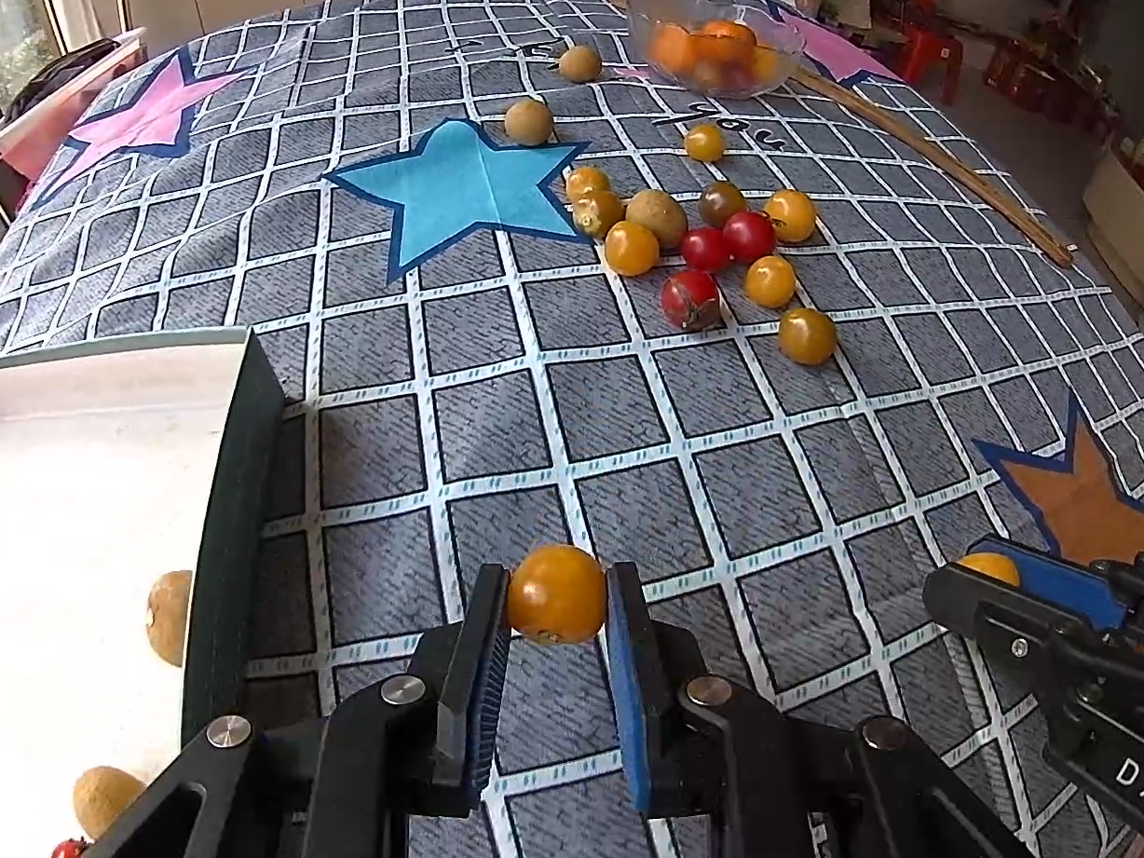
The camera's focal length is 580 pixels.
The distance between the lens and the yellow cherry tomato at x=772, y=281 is 21 centimeters.
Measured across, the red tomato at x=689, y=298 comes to 2 centimeters.
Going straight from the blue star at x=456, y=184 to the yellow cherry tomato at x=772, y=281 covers 15 centimeters.
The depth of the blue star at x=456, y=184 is 26 centimeters.
